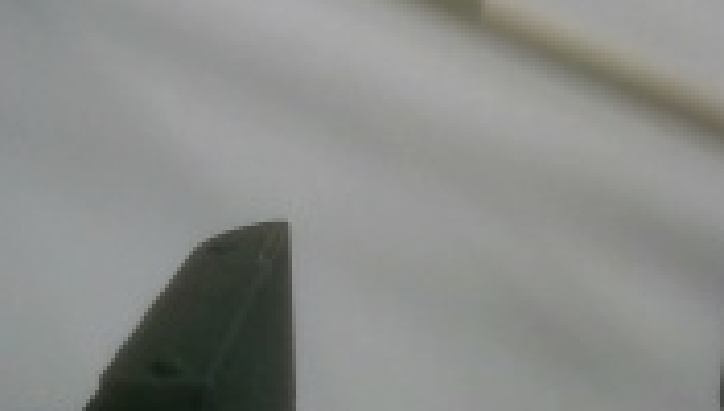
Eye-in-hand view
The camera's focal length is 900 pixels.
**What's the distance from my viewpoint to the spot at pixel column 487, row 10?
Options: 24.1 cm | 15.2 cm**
24.1 cm

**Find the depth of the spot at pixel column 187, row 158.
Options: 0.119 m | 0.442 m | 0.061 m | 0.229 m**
0.229 m

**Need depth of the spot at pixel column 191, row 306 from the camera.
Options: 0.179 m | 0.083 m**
0.083 m

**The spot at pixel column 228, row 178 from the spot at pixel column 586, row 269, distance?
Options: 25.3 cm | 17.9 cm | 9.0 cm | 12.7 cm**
9.0 cm

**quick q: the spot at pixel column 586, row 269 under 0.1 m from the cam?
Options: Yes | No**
No

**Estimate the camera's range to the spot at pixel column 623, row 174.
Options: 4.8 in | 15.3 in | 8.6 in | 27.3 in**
8.6 in

